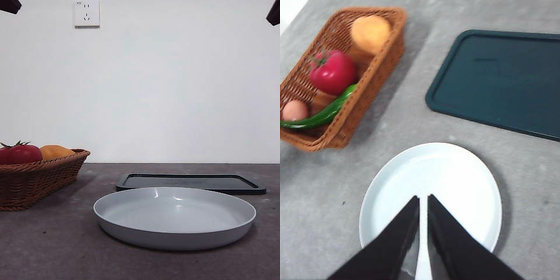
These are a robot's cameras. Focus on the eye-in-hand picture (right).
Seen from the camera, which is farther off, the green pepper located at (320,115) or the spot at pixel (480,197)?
the green pepper located at (320,115)

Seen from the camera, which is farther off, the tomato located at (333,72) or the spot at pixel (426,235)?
the tomato located at (333,72)

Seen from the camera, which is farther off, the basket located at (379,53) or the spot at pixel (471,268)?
the basket located at (379,53)

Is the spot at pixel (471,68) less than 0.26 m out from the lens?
no

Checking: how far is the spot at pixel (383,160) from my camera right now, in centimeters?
42.9 cm

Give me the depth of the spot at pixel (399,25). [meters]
0.466 m

